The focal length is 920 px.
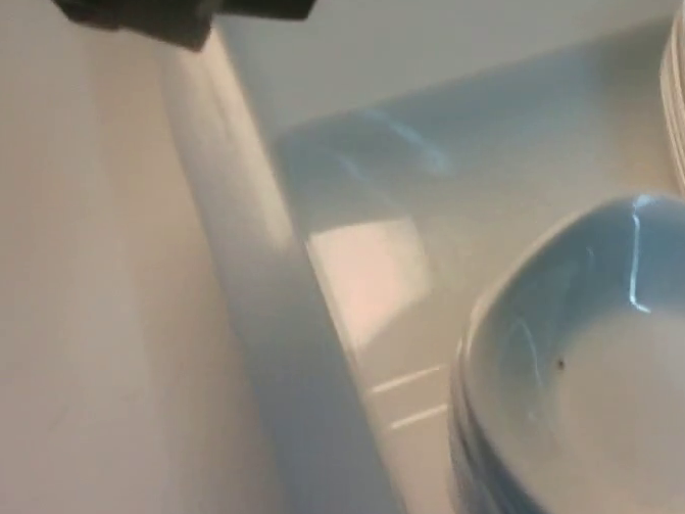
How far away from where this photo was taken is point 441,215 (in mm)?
486

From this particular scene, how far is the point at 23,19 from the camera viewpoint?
0.59m

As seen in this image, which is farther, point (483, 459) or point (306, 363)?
point (306, 363)

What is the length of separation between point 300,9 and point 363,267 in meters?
0.22

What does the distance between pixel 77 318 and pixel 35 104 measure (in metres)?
0.14

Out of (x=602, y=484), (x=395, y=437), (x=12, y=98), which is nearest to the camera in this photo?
(x=602, y=484)

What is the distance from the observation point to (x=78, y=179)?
1.717ft

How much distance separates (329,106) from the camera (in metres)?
0.53

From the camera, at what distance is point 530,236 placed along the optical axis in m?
0.47

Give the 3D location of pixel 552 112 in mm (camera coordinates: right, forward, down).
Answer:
(119, 515, -82)

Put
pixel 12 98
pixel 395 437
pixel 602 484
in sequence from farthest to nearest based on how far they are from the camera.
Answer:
pixel 12 98, pixel 395 437, pixel 602 484

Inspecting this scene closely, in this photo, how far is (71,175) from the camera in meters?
0.53

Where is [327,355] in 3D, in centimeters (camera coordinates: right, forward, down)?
(-0.7, 45.0, 4.7)

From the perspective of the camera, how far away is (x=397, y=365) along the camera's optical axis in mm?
443

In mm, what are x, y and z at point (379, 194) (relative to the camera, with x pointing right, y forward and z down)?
(20, 496, -33)

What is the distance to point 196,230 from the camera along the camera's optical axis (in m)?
0.50

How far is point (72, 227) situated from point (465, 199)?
20.4cm

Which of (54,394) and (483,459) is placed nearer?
(483,459)

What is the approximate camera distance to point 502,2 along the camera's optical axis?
50.8 centimetres

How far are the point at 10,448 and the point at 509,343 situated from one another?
9.89 inches

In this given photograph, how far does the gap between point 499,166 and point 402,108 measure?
2.60 inches

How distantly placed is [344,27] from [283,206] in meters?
0.10

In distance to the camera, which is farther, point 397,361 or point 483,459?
point 397,361
